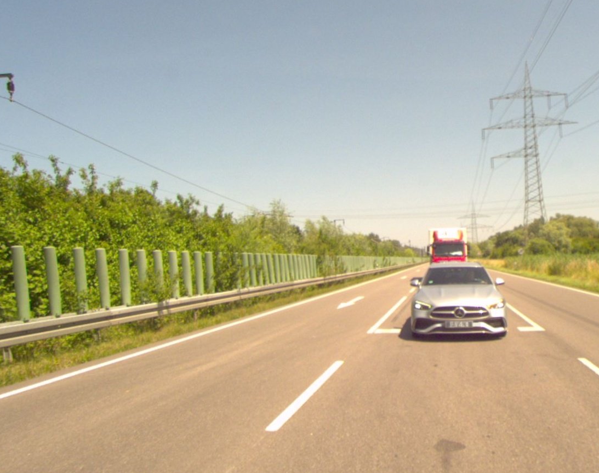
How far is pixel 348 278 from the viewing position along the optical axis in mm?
35510

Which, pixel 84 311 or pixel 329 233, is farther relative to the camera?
pixel 329 233

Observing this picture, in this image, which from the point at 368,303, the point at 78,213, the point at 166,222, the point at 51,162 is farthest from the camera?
the point at 166,222

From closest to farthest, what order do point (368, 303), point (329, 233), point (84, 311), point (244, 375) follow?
point (244, 375) → point (84, 311) → point (368, 303) → point (329, 233)

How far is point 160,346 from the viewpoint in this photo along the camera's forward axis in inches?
438

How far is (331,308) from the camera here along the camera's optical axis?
17.4 meters

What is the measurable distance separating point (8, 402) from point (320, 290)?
770 inches

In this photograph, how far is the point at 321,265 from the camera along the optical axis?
27882 mm

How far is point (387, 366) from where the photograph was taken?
24.7 ft

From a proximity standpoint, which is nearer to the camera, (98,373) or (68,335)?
(98,373)

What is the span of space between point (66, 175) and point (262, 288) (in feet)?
22.9

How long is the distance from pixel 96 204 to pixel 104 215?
852mm

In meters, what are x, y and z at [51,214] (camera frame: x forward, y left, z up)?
(14.48, 5.99, 0.49)

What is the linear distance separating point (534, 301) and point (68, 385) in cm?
1430

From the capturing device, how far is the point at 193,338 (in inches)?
471

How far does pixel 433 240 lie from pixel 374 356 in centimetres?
2628

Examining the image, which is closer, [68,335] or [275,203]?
[68,335]

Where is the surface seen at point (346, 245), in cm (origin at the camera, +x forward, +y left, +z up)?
(4947, -507, -97)

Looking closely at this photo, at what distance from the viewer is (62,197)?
51.2 ft

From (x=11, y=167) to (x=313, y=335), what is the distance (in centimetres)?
885

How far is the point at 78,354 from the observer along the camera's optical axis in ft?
31.3

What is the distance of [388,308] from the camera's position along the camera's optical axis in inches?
643

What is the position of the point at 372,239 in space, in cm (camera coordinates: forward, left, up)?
(7061, -1101, -42)
